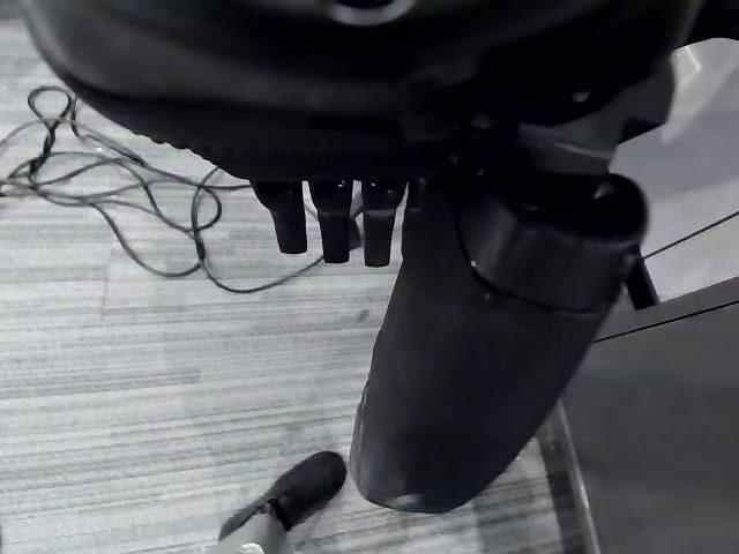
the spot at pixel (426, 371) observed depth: 7 cm
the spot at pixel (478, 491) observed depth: 11 cm
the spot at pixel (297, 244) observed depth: 17 cm
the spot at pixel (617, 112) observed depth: 4 cm
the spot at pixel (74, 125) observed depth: 71 cm
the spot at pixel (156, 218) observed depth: 67 cm
